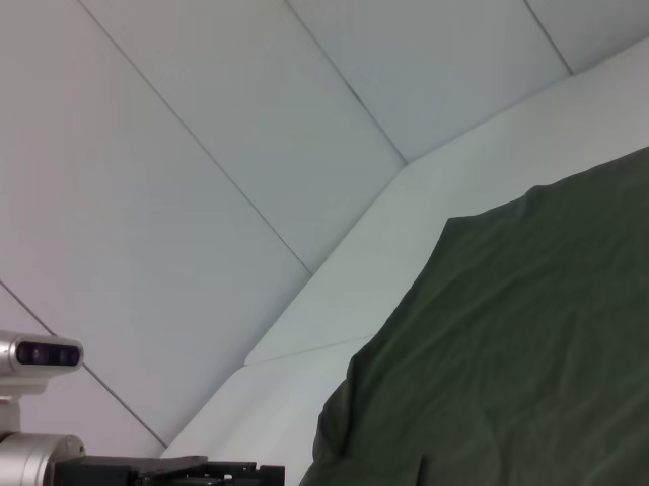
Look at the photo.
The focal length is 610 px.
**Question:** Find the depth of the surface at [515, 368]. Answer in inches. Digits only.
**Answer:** 17.9

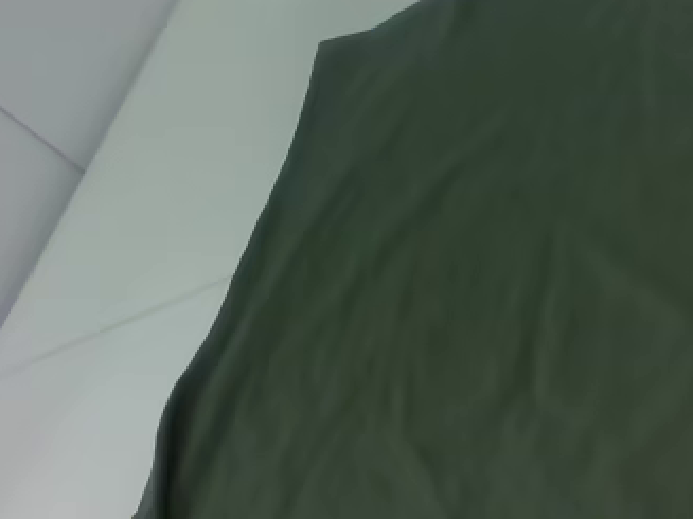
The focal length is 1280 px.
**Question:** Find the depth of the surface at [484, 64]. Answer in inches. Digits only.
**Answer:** 25.6

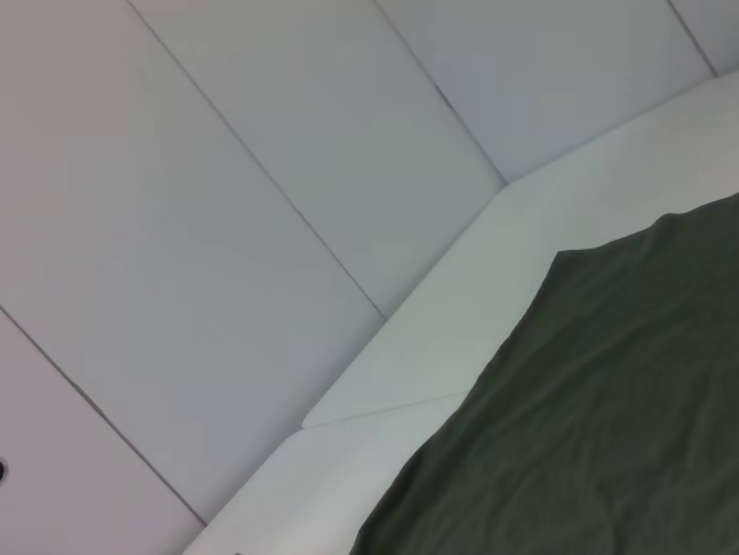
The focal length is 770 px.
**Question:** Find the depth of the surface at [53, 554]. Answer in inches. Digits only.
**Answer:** 32.9

